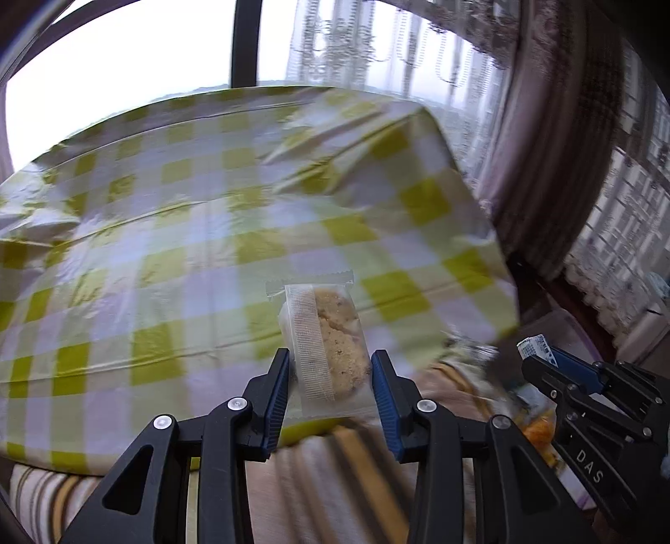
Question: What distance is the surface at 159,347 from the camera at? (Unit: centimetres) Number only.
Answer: 17.9

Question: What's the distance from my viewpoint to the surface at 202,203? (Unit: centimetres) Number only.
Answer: 33.1

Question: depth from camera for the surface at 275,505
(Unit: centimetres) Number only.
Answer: 9.6

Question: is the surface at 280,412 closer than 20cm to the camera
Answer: yes

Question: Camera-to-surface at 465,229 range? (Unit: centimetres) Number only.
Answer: 29.8

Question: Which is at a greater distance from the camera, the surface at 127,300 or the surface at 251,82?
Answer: surface at 251,82

